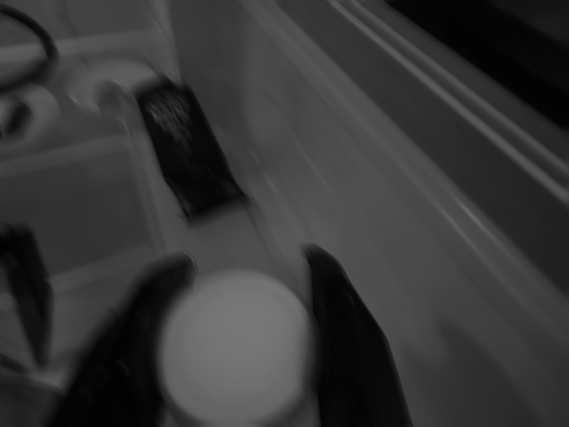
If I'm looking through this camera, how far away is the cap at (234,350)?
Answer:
74 mm
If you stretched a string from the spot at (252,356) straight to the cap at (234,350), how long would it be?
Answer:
4 mm
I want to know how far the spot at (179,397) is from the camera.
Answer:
68 mm
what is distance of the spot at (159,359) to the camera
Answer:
73 mm
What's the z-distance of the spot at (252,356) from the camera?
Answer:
74 mm
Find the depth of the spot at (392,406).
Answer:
63 mm
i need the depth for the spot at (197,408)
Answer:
68 mm
